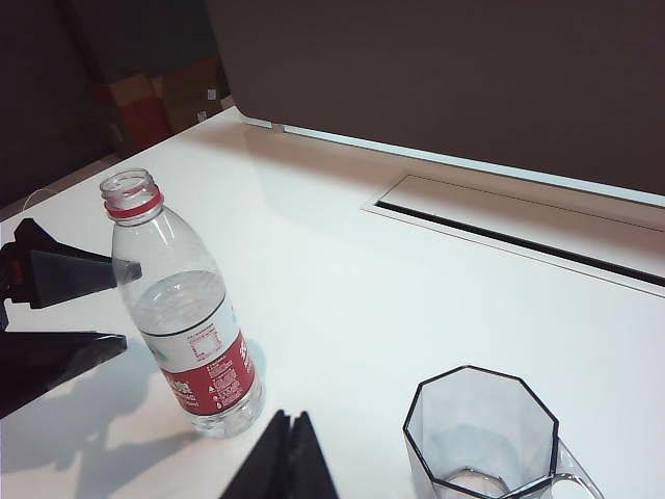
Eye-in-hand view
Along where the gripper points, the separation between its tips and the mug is 14.5 cm.
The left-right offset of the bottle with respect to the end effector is 9.5 cm to the left.
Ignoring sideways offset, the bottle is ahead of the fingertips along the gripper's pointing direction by 17.1 cm.
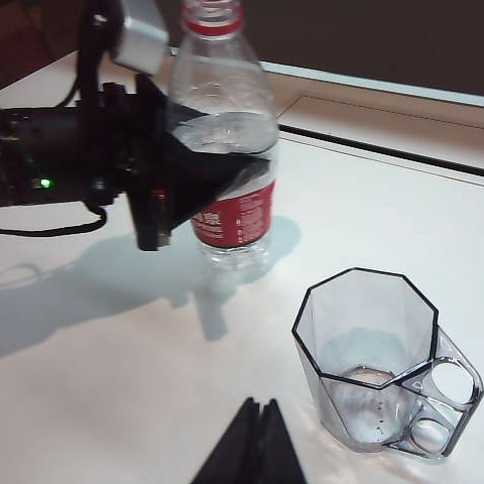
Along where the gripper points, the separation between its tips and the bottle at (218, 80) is 21.6 cm.
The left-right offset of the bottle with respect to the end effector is 4.7 cm to the left.
